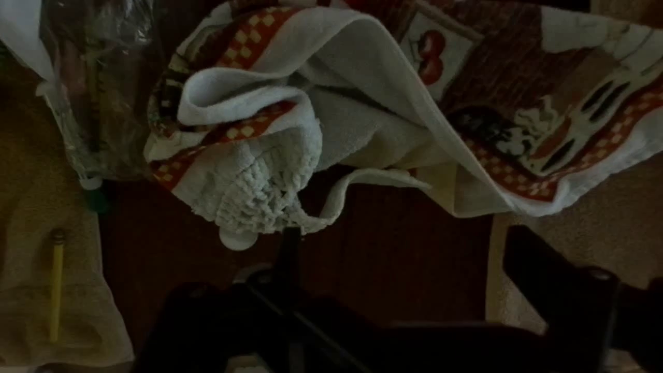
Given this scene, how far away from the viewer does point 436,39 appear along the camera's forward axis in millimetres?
262

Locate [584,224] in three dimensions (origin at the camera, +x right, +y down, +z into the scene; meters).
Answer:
(0.260, 0.037, 0.395)

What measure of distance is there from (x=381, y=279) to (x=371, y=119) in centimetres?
21.5

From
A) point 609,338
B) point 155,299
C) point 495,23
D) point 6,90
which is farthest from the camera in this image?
point 155,299

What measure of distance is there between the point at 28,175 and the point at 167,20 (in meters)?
0.20

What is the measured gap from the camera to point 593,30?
24.7cm

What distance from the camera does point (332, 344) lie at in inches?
3.22

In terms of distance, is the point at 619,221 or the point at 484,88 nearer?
the point at 484,88

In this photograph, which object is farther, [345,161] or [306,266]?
[306,266]

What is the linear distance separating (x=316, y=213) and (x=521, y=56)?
221 millimetres

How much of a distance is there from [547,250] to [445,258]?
29.3 centimetres

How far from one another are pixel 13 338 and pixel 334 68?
47.3 cm

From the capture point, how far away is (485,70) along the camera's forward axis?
269 mm

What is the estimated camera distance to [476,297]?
1.488 ft

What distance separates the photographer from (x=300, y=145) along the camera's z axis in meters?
0.25

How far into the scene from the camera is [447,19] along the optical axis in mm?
254

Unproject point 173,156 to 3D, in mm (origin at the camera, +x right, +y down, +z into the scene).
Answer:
(-102, -21, 241)

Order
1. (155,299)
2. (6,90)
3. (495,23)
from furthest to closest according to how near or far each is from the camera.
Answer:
(155,299)
(6,90)
(495,23)

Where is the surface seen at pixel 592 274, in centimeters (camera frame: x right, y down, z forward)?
(7.9, 2.6, 11.6)

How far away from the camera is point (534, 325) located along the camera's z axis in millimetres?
462

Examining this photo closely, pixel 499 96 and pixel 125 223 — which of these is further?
pixel 125 223

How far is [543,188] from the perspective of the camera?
29.1 cm

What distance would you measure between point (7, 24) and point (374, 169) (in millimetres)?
262
